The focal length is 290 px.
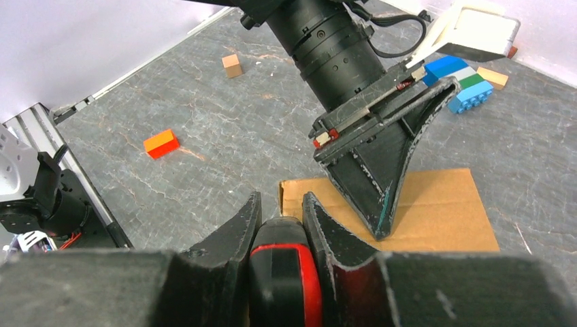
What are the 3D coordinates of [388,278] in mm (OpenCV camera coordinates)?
(13, 14, 36)

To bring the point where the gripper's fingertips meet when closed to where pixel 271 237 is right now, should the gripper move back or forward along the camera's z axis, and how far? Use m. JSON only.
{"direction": "back", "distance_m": 0.057}

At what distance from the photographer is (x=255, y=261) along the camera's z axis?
8.2cm

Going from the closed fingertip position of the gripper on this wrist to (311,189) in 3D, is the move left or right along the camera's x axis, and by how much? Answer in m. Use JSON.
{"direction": "right", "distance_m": 0.022}

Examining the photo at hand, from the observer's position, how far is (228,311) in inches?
2.44

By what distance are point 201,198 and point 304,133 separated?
0.662 feet

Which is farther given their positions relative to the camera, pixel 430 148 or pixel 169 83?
pixel 169 83

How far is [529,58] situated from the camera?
0.545 m

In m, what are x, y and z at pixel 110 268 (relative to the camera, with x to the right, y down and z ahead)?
(-0.020, 0.012, 0.034)

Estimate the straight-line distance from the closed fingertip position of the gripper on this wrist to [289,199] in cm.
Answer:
9.3

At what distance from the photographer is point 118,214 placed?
0.469 metres

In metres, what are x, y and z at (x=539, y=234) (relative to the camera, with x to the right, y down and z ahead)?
(0.340, 0.094, 0.392)

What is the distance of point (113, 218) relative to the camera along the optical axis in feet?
1.532

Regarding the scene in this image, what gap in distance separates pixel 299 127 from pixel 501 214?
329 mm

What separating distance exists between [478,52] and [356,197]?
129 mm

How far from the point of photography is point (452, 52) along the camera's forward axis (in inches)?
8.15

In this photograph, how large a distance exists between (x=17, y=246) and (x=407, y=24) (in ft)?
2.681

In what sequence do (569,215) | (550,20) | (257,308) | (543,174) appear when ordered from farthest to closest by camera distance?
(550,20), (543,174), (569,215), (257,308)

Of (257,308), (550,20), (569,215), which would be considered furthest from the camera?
(550,20)

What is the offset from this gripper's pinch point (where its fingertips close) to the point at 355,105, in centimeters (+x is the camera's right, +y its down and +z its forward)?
(5.0, -5.9, 6.0)

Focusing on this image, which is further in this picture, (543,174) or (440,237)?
(543,174)

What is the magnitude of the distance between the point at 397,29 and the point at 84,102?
0.683m

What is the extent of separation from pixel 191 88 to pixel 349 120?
1.501 feet

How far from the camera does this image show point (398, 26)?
616 millimetres

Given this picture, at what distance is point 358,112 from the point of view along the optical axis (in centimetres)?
21.3

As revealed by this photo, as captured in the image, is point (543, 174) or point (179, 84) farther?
point (179, 84)

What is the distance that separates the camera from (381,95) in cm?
20.6
